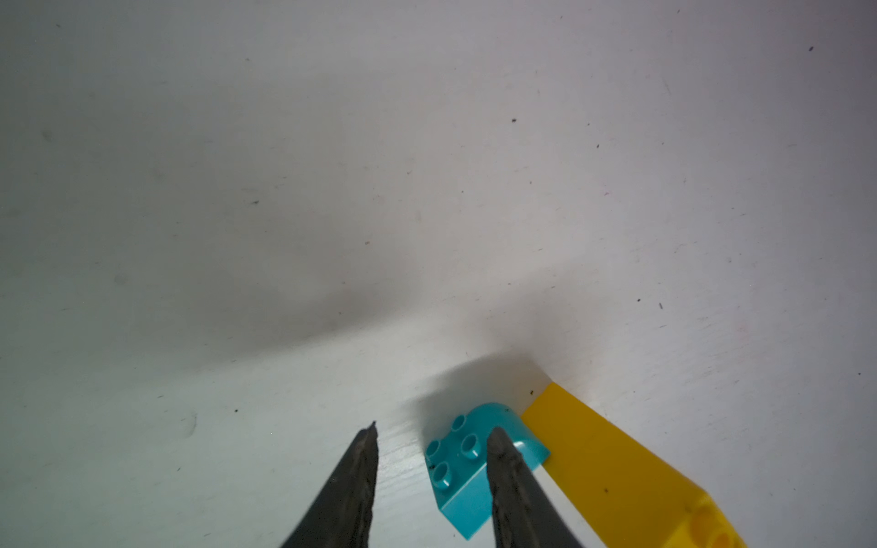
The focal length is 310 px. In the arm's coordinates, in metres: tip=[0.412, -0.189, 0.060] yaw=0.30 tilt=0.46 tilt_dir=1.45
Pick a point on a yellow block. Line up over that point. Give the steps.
Yellow block: at (644, 507)
Spot straight below the gripper: (412, 377)
Gap right in the image: about 0.067 m
Gap up in the image: about -0.021 m
Image right, in the arm's axes = (cos(yaw), sin(yaw)) = (cos(0.30), sin(0.30)) = (0.955, 0.296)
Image up, in the arm's axes = (-sin(yaw), cos(yaw)) = (-0.296, 0.955)
Move = gap right * image right + gap up * image up = 0.067 * (0.955, 0.296) + (-0.021) * (-0.296, 0.955) = (0.070, 0.000) m
Goal = tip + move = (0.412, -0.189) + (0.070, 0.000) = (0.482, -0.189) m
Distance to move = sqrt(0.070^2 + 0.000^2) = 0.070 m
Lined up to begin with (within 0.02 m)? 0.070 >= 0.02, so no
